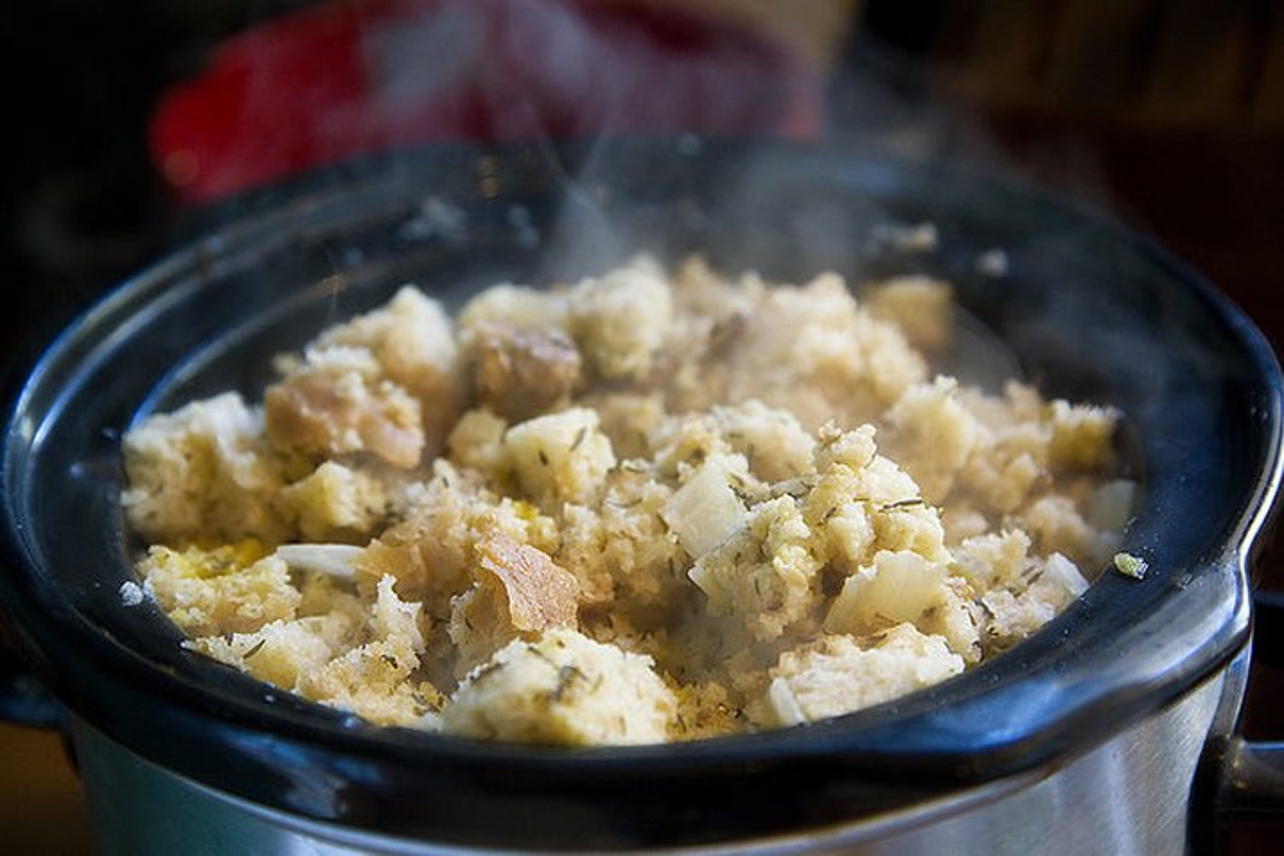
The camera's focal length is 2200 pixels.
the moist bread stuffing near (x=625, y=510) distance from viewpoint - 20.7 inches
the chopped onion piece near (x=322, y=559) distance to camera - 20.9 inches
distance camera to the spot at (x=539, y=589) - 19.4 inches
sensor-to-spot at (x=135, y=673) distance - 18.3 inches
foreground pick, the spot at (x=615, y=164) vs the spot at (x=861, y=361) - the spot at (x=861, y=361)
